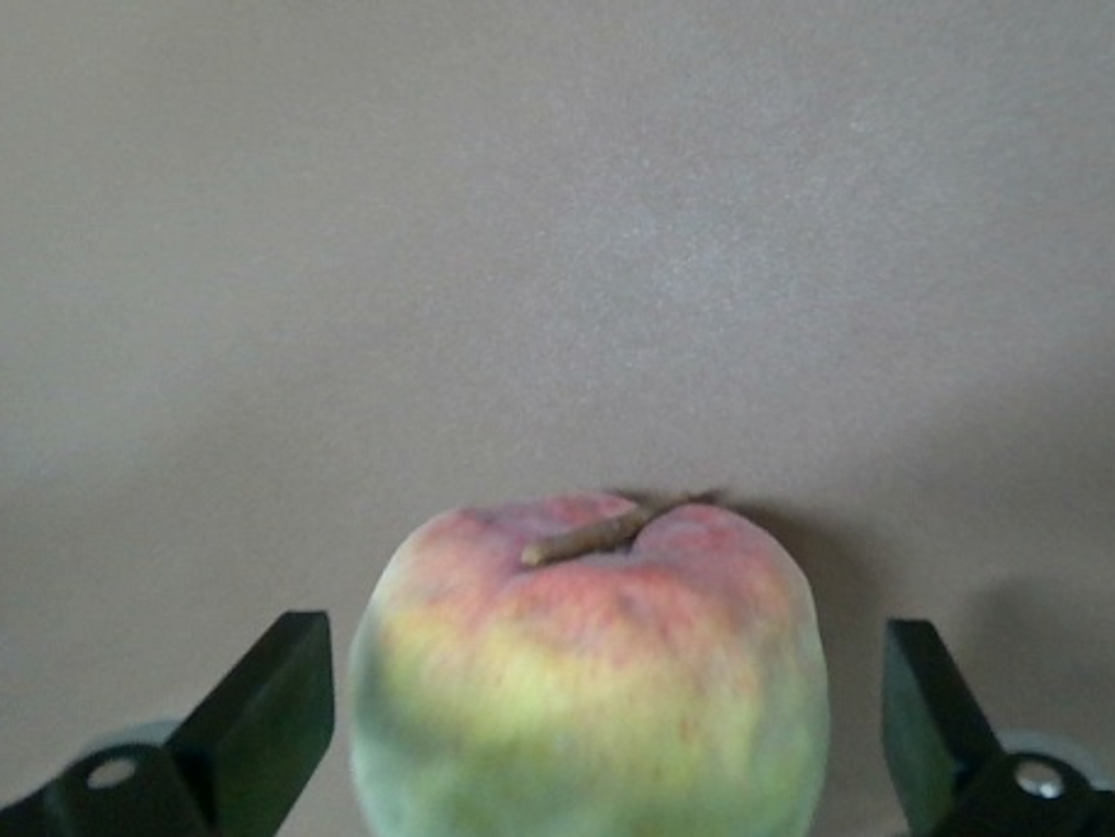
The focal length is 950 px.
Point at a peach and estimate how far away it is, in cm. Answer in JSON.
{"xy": [581, 713], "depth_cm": 13.0}
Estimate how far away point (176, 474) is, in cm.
23.4
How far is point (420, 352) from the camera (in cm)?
21.5
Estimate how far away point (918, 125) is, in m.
0.184
